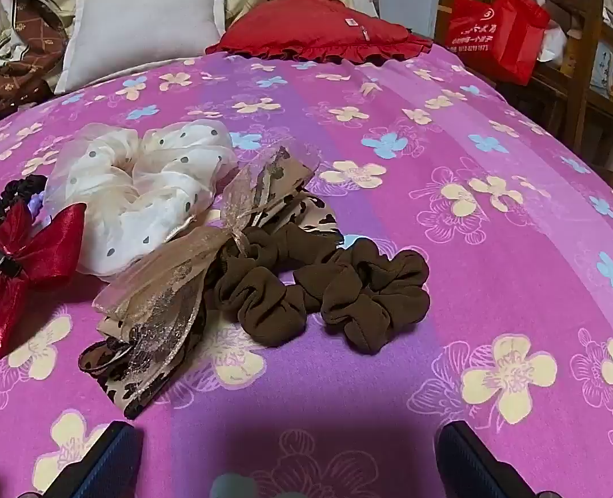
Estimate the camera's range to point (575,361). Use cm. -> 12.8
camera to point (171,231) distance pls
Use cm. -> 15.2
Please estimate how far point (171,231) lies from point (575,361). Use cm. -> 20.2
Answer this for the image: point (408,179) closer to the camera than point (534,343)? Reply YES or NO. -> NO
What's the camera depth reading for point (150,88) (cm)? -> 40.2
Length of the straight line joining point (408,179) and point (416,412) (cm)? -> 16.0
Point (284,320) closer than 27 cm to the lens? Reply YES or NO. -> YES
